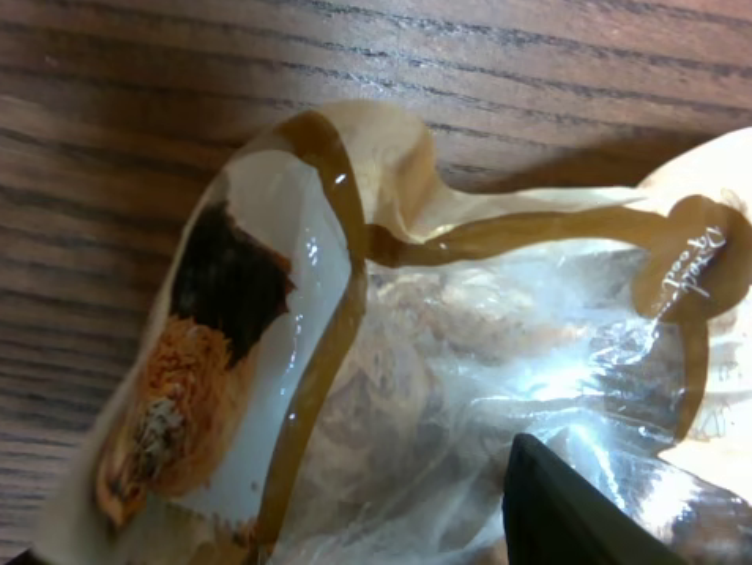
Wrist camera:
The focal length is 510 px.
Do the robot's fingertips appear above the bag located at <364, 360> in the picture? no
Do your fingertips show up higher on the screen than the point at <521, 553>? yes
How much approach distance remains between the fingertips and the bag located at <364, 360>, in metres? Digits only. 0.011
